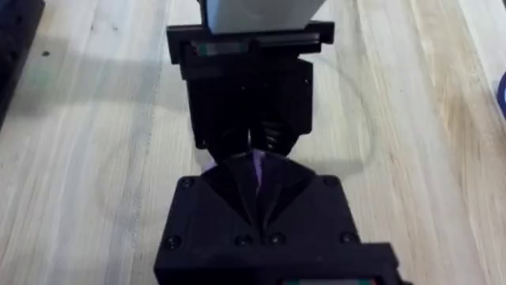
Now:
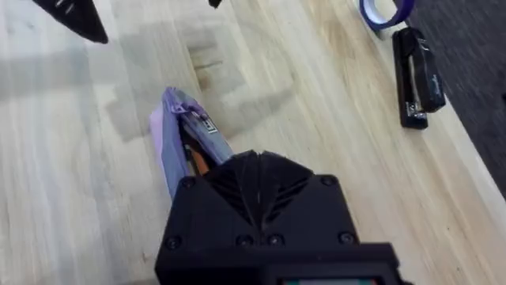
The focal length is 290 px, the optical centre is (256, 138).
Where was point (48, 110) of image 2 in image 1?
[98, 123]
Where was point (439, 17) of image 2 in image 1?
out of view
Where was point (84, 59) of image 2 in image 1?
[156, 76]
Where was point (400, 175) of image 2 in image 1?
out of view
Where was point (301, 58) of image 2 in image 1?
[407, 138]
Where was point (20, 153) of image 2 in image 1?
[51, 165]
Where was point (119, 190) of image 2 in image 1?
[139, 247]
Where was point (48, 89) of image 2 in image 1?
[107, 99]
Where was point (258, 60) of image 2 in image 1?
[351, 127]
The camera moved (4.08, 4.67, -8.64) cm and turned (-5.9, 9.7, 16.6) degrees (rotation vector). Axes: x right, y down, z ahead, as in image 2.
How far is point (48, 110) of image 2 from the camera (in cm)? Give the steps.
Match in image 1: (98, 123)
Lens distortion: small
Without the rotation = (98, 123) rotated by (5.9, -9.7, -16.6) degrees = (25, 149)
Parallax in y = 149 - 110 = 39 px
Pixels from centre = 149 - 138 = 11 px
Depth = (focal length * move down - pixels from centre * move ahead) / parallax = (290 * 4.67 - 11 * (-8.64)) / 39 = (1354.3 - (-95.04)) / 39 = 1449.34 / 39 = 37.2 cm
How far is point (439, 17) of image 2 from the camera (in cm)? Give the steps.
Match in image 1: out of view, so can't triangulate
Estimated depth ≈ 184.8 cm
